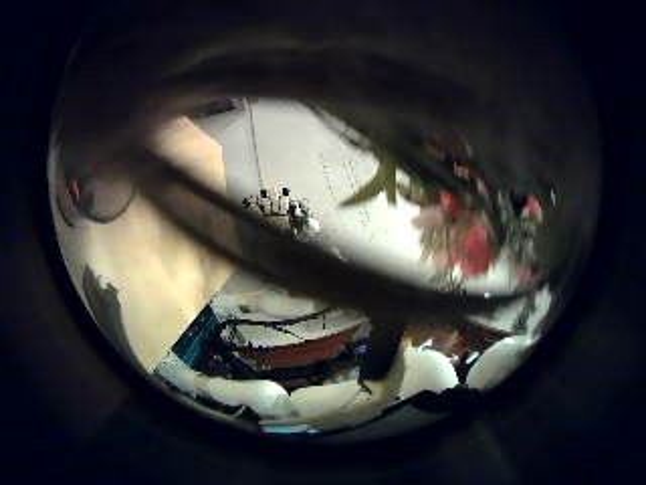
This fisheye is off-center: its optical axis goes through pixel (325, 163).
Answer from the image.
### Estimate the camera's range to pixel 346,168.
Approximately 1.52 metres

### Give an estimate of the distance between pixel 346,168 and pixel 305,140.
Approximately 0.49 metres

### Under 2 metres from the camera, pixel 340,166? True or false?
True

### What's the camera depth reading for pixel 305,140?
Approximately 1.52 metres

